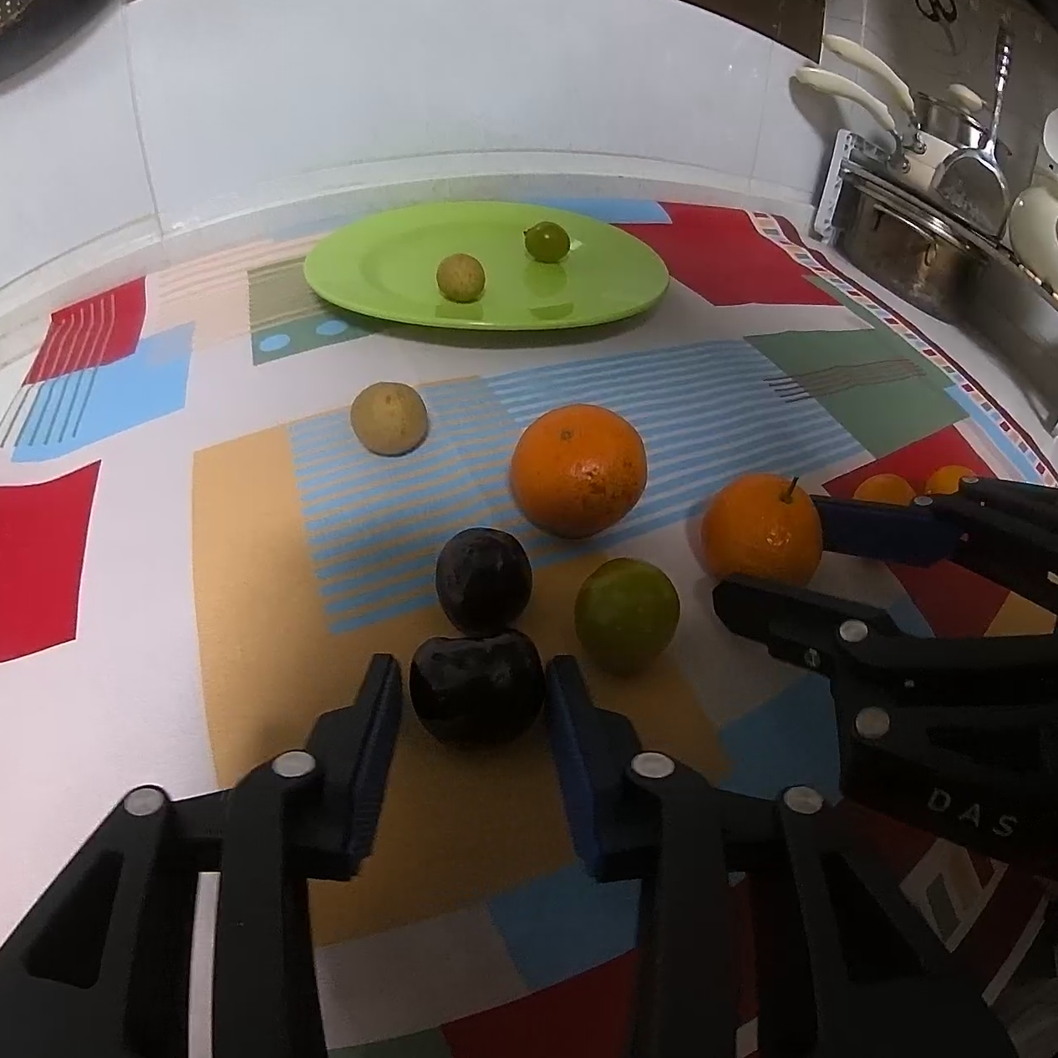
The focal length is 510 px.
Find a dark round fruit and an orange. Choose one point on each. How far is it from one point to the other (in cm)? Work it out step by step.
Dark round fruit: pixel (485, 577), depth ≈ 12.8 cm
Orange: pixel (577, 464), depth ≈ 13.9 cm
Gap in the image plane ≈ 4.0 cm
Depth gap = 13.9 - 12.8 = 1.1 cm
Distance = √(gap in the image plane² + depth gap²) = √(4.0² + 1.1²) = 4.1 cm
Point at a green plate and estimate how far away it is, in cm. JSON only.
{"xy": [378, 267], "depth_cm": 27.9}
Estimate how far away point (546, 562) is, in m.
0.156
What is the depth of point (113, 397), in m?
0.217
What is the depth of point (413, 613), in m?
0.144
